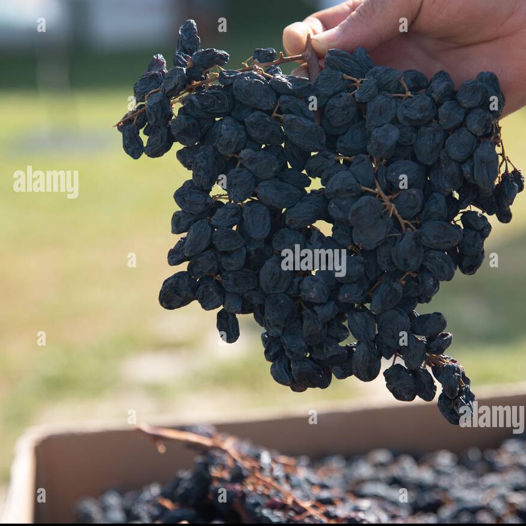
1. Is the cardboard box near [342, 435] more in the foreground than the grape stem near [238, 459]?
nope
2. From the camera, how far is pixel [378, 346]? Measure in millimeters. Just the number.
544
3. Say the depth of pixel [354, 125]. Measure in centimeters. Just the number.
55.1
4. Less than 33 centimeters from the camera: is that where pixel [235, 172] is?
nope
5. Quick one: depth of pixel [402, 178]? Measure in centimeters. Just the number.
53.9
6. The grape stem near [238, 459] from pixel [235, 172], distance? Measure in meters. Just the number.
0.175
